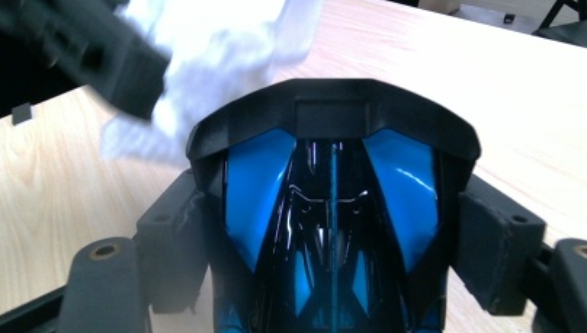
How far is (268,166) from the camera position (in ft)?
0.243

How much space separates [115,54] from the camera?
86 millimetres

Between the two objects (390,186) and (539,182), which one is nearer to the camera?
(390,186)

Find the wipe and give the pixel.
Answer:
[211, 55]

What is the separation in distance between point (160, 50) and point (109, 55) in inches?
0.55

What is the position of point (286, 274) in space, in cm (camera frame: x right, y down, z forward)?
(-0.2, 2.6, 7.6)

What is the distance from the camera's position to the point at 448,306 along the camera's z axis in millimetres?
173

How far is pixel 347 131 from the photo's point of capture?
70 mm

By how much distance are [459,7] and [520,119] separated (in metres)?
1.924

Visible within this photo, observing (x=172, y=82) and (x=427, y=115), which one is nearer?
(x=427, y=115)

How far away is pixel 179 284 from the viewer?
0.222 feet

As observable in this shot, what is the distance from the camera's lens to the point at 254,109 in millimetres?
69

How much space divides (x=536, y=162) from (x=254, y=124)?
0.252 meters

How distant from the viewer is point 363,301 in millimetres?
75

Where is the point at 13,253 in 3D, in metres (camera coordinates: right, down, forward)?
(-0.215, 0.067, 0.242)

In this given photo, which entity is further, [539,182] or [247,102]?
[539,182]

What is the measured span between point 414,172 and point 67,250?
0.865 ft

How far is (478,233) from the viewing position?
0.070 metres
